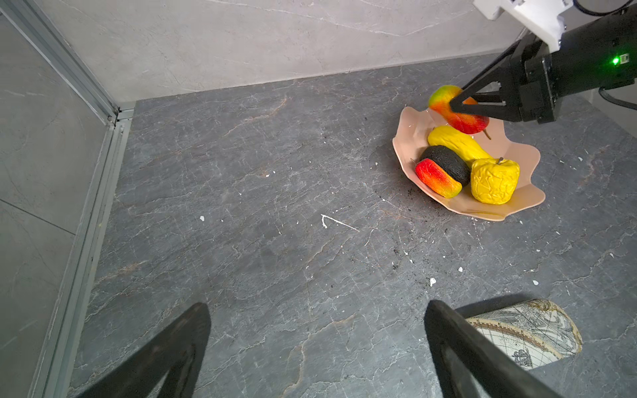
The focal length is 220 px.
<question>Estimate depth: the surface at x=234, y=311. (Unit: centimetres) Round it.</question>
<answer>31 centimetres</answer>
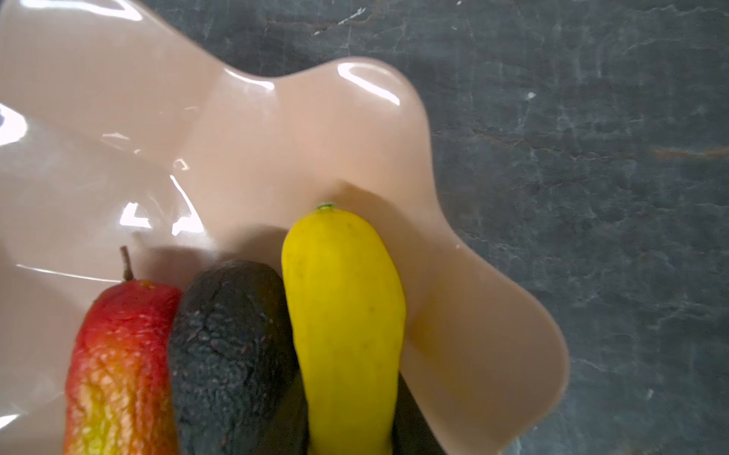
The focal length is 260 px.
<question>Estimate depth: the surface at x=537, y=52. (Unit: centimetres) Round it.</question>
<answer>16 centimetres</answer>
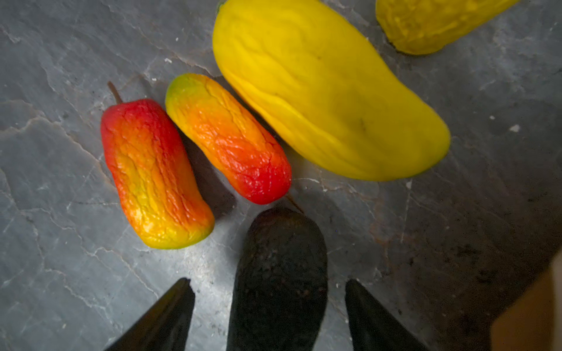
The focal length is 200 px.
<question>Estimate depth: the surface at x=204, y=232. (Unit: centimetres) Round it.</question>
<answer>11 centimetres</answer>
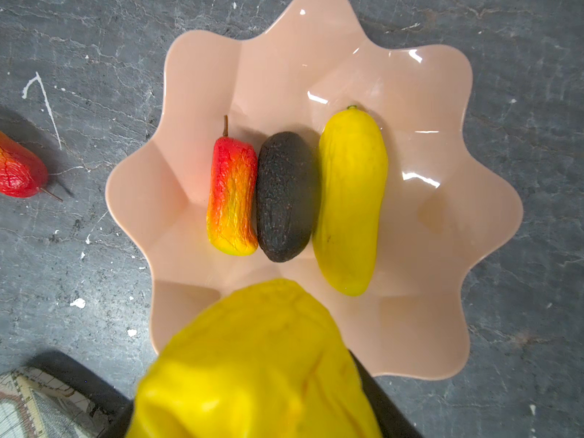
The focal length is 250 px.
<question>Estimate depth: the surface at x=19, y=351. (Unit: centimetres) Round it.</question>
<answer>19 centimetres</answer>
